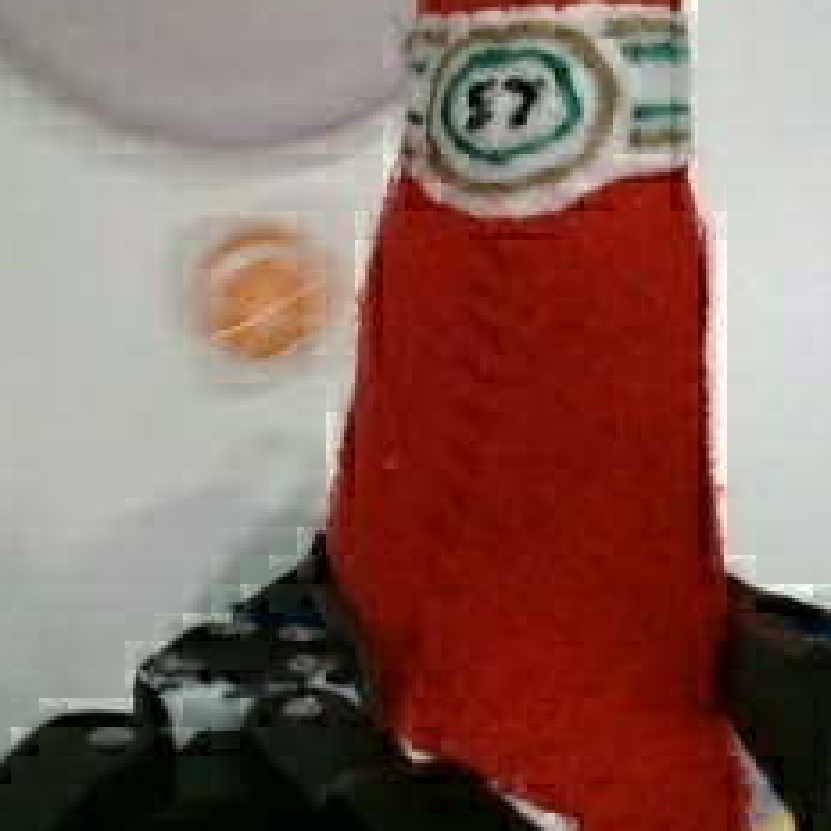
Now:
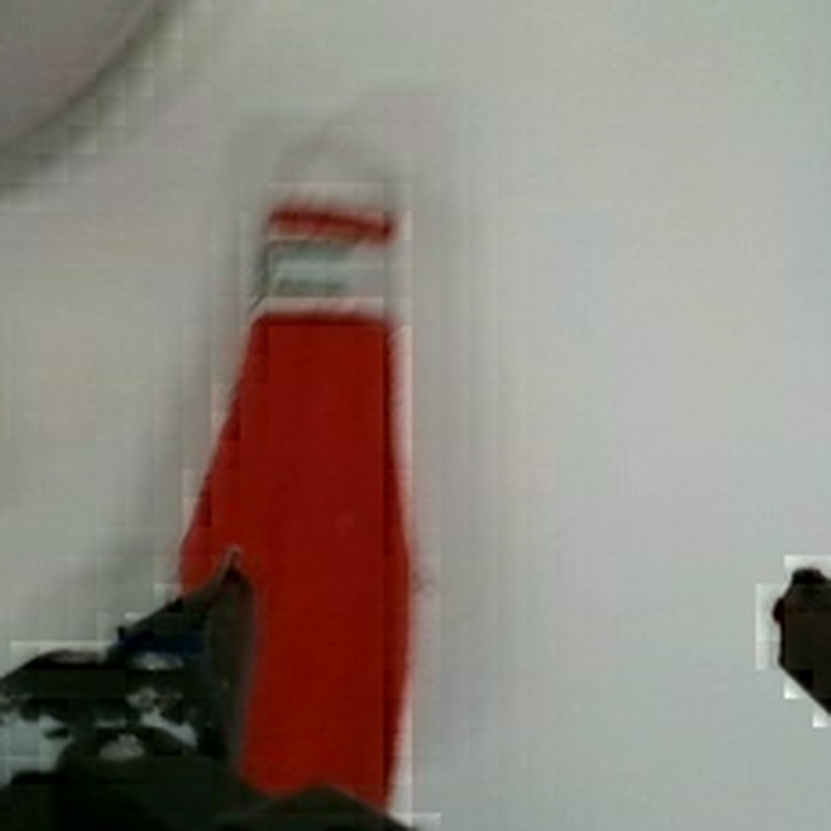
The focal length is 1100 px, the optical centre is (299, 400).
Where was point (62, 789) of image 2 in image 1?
on the gripper
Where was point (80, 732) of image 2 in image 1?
on the gripper
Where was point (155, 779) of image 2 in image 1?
on the gripper
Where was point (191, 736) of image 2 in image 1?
on the gripper
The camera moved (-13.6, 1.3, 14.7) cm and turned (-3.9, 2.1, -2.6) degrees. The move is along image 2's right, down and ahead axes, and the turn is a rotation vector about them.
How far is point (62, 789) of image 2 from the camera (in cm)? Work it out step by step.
Match in image 1: it moves with the camera, so can't triangulate
Estimated depth: about 10.1 cm
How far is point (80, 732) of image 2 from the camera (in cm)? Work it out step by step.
Match in image 1: it moves with the camera, so can't triangulate
Estimated depth: about 10.6 cm
